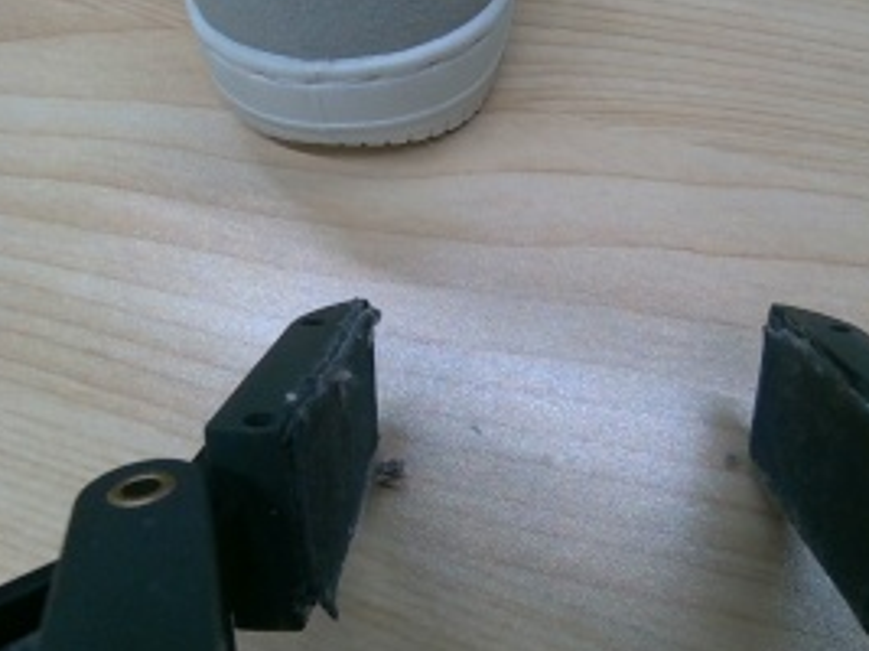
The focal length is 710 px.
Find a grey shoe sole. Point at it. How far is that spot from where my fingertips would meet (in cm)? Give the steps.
Where the fingertips would meet: pixel (565, 372), depth ~ 11.2 cm
Grey shoe sole: pixel (398, 96), depth ~ 12.0 cm
Ahead = object depth - fingertip depth = 12.0 - 11.2 = 0.8 cm
Right of the fingertips ~ -2.8 cm
Down from the fingertips ~ -4.6 cm
Total distance = sqrt(ahead**2 + right**2 + down**2) = sqrt(0.8**2 + (-2.8)**2 + (-4.6)**2) = 5.4 cm
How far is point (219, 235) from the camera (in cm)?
12.5
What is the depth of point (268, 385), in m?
0.068
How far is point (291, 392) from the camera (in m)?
0.066
